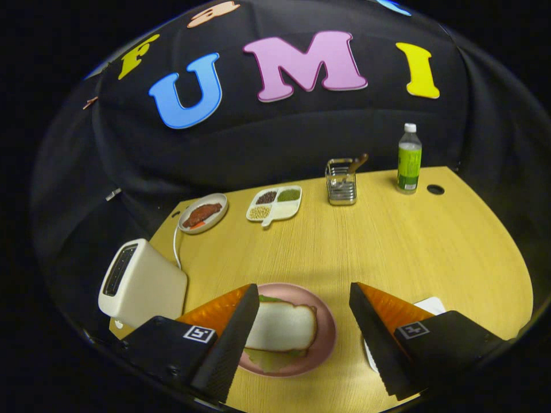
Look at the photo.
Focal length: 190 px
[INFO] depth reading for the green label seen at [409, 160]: 35cm.
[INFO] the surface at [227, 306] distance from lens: 11cm.
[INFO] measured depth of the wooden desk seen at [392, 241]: 31cm.
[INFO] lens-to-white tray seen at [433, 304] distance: 17cm.
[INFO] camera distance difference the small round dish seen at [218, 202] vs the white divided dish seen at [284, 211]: 18cm.
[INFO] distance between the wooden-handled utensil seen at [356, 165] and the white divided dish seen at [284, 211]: 23cm.
